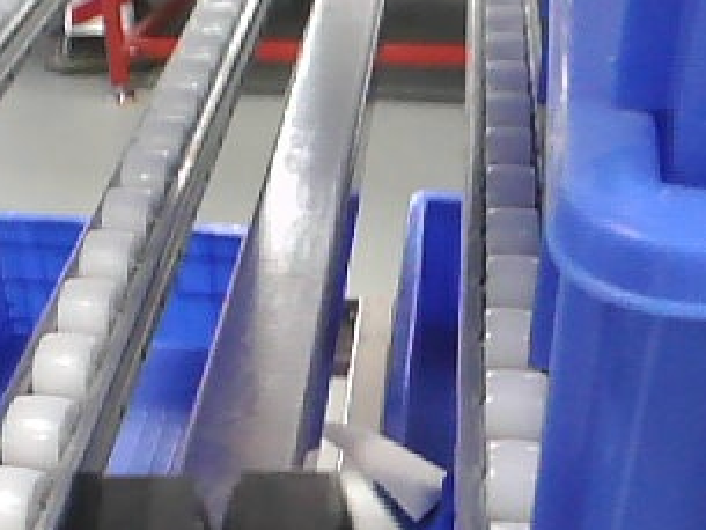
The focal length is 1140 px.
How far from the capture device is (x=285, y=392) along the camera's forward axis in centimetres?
36.9

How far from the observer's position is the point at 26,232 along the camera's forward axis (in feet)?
4.486

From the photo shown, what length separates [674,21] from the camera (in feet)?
0.716

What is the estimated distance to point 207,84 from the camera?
0.601 meters

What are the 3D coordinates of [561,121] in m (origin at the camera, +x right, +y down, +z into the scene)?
(0.042, -0.029, 0.237)

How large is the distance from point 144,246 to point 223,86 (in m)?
0.164

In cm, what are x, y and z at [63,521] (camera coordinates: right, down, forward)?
(-2.7, 2.4, 10.4)

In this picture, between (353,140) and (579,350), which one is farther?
(353,140)

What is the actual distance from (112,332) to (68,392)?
5.1cm

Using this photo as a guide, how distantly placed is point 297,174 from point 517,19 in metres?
0.239

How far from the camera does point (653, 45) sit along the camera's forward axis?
0.729ft

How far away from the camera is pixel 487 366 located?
441mm

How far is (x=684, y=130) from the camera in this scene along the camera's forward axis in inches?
8.27

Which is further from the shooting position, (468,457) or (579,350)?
(468,457)

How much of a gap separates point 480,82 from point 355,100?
0.111m

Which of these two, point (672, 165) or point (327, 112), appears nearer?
point (672, 165)

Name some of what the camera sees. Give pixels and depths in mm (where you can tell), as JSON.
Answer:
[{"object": "steel rail", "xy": [306, 232], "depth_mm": 469}, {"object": "small pale scrap", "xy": [383, 473]}]

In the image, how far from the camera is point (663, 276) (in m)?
0.200
